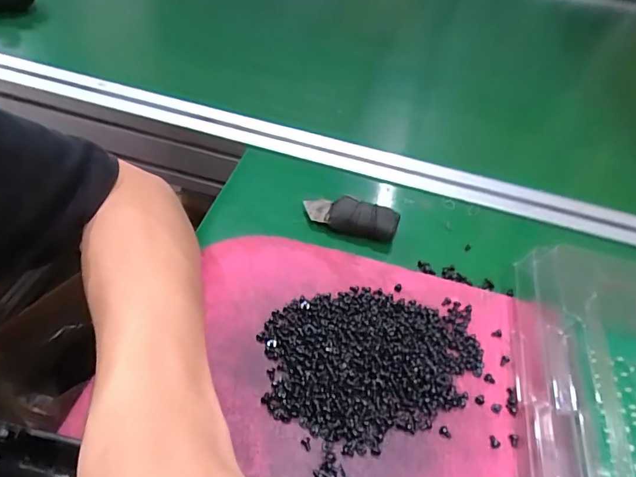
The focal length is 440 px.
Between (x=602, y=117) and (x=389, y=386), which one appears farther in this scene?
(x=602, y=117)

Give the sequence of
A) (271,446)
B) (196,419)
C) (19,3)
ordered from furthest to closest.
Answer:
(19,3) > (271,446) > (196,419)

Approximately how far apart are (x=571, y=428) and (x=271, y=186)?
0.268m

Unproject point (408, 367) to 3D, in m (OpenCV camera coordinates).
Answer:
(0.052, 0.075, 0.257)

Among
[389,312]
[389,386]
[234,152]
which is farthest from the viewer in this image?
[234,152]

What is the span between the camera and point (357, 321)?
27.3cm

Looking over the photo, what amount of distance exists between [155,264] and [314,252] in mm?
123

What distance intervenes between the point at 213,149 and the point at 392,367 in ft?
0.906

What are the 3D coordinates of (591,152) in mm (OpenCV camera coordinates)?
(790, -248, 1307)

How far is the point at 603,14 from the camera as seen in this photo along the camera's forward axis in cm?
98.1

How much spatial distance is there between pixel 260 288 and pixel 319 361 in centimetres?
6.6

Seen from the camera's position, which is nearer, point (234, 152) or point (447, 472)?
point (447, 472)

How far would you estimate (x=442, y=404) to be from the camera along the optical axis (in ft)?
0.831

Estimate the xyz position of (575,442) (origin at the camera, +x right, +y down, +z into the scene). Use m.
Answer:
(0.126, 0.100, 0.222)

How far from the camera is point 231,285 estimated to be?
291mm

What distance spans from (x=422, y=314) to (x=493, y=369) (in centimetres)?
5.3

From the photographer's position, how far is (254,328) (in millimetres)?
270

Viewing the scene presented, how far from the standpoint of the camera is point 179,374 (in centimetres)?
17.7

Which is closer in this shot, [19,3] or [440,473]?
[440,473]

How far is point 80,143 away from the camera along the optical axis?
28.2 centimetres

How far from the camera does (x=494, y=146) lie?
1.345 meters

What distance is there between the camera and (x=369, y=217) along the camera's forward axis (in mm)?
337

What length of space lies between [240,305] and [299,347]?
1.90 inches
